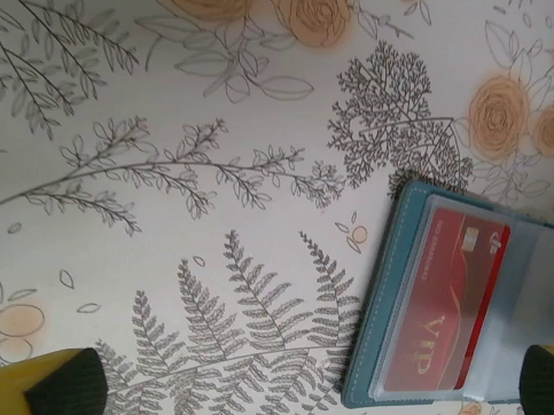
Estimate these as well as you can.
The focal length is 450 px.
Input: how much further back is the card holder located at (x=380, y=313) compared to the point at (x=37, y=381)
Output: Around 113 millimetres deeper.
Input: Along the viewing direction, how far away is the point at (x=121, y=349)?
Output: Somewhere near 158 millimetres.
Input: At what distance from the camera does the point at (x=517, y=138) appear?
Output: About 214 millimetres.
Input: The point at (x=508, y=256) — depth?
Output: The camera is 214 millimetres from the point at (x=508, y=256).
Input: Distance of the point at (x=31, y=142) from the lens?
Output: It's about 136 millimetres away.
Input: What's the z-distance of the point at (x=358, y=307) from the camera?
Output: It's about 195 millimetres away.
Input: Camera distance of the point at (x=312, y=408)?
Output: Around 196 millimetres.
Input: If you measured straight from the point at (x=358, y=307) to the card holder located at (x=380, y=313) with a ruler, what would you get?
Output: The distance is about 10 millimetres.
